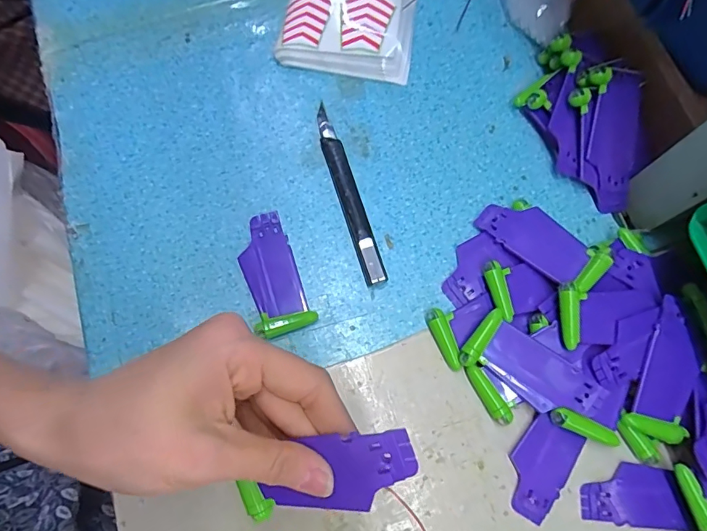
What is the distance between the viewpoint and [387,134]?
0.37m

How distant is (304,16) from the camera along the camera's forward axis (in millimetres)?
380

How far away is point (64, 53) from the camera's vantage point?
381mm

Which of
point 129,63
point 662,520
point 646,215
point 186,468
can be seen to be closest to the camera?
point 186,468

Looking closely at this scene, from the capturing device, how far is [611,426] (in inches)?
11.62

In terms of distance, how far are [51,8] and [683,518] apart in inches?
23.58

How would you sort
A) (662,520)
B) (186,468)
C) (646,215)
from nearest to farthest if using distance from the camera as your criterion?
(186,468)
(662,520)
(646,215)

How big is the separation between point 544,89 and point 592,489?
288 mm

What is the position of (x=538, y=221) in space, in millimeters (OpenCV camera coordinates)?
(133, -30, 337)

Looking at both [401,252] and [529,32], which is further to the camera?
[529,32]

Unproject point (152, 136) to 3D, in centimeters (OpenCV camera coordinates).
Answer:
(-15.8, -10.0, 36.5)

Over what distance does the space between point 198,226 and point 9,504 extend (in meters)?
0.24

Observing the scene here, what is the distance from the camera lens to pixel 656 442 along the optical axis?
300 millimetres

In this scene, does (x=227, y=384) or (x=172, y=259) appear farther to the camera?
(x=172, y=259)

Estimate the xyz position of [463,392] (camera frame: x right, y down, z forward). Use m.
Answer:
(0.076, 0.088, 0.315)

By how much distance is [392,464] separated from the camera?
186mm

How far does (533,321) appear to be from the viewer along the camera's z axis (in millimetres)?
319

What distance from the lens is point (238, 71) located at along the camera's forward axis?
0.39m

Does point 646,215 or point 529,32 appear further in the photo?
point 529,32

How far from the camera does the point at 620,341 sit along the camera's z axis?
30.2 centimetres

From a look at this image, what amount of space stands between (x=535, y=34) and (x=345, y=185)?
8.10 inches

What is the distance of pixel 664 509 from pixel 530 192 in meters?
0.23

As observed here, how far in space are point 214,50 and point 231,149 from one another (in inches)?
3.61
